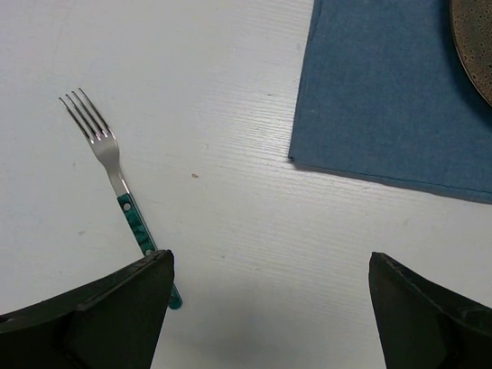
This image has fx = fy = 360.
Q1. Depth to the green-handled fork at (117, 185), please. Give it in millimeters.
A1. Depth: 331mm.

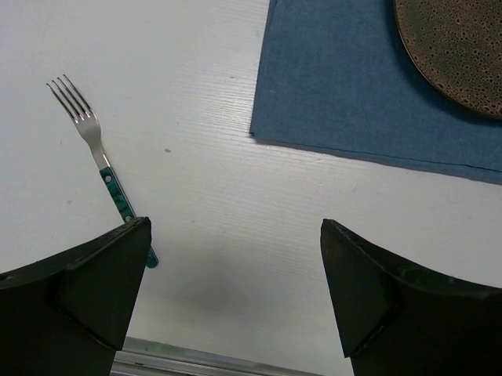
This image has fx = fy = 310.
Q2. Depth to the placemat at (337, 86), please. Give it in millimeters.
A2. Depth: 312mm.

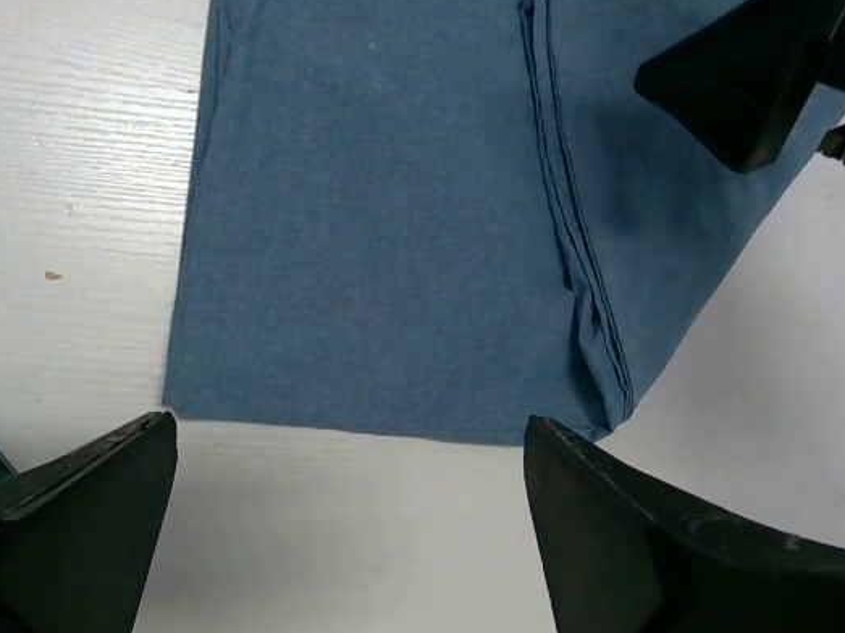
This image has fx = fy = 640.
Q3. Depth to the placemat at (382, 207), please. Give it in millimeters.
A3. Depth: 313mm.

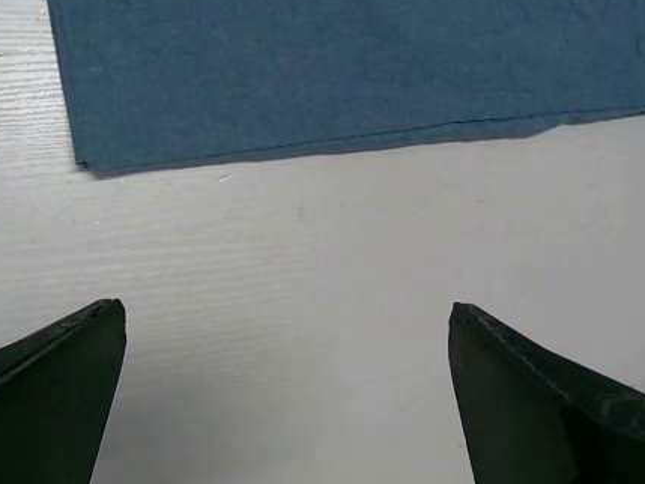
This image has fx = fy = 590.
Q4. Depth to the placemat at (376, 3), please. Give it in millimeters.
A4. Depth: 344mm.

